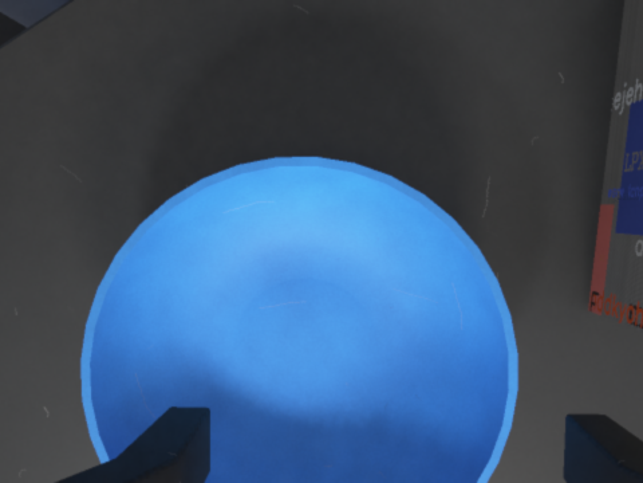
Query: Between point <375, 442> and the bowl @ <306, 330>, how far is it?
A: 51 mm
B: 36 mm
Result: A
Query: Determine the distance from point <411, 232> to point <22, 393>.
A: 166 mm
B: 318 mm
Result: A
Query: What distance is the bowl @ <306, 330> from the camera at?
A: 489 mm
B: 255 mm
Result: B
